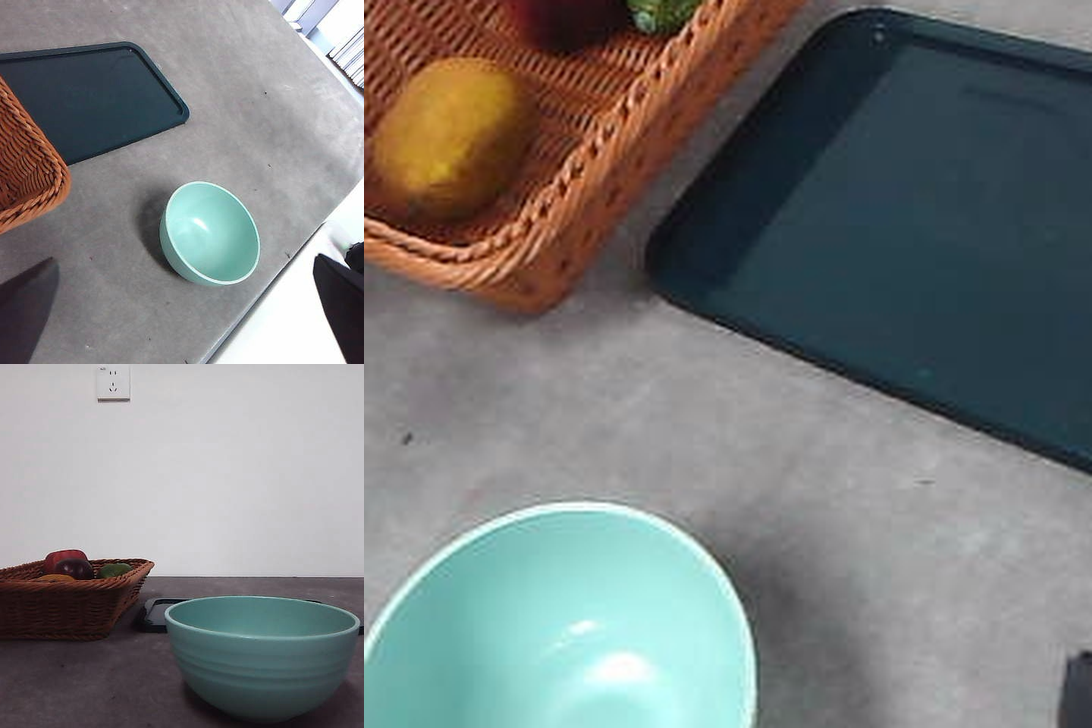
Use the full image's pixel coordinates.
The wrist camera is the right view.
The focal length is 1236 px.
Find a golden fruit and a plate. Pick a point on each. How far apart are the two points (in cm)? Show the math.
Golden fruit: pixel (452, 139), depth: about 48.9 cm
Plate: pixel (1079, 262), depth: about 42.0 cm
Gap across the image: about 22.8 cm
Depth gap = 48.9 - 42.0 = 6.9 cm
Distance = sqrt(gap across the image^2 + depth gap^2) = sqrt(22.8^2 + 6.9^2) = 23.8 cm
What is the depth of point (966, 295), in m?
0.427
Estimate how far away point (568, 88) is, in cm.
54.7
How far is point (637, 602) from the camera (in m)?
0.378
